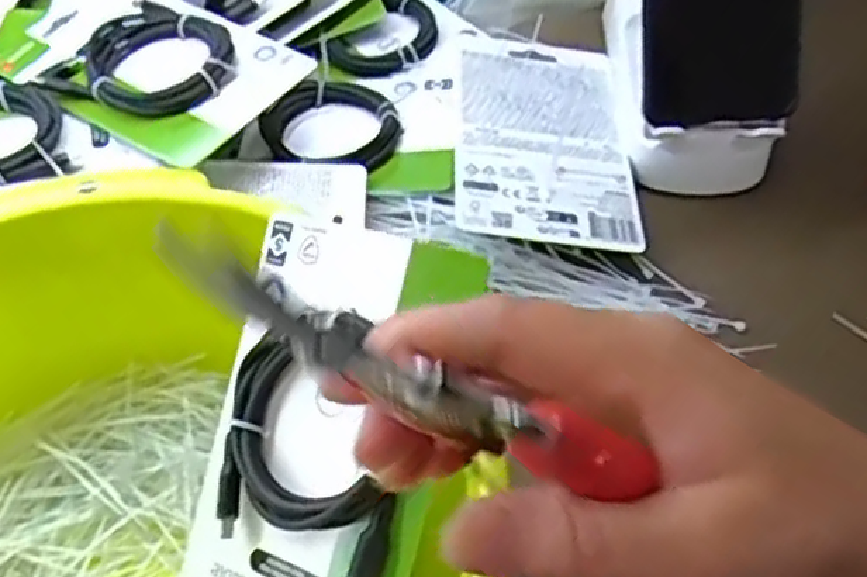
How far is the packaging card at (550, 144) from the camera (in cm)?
51.1
